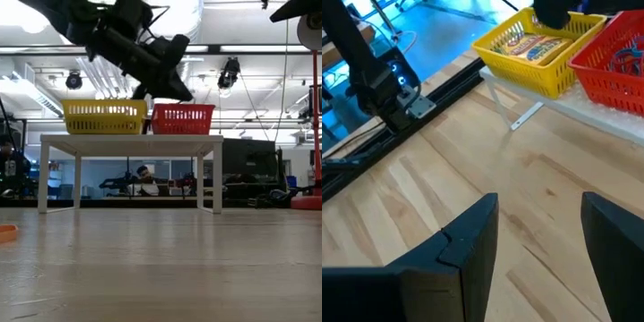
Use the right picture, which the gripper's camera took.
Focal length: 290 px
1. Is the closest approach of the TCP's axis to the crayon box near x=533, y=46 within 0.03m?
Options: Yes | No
No
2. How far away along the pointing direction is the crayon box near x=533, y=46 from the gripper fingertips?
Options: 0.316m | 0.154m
0.316m
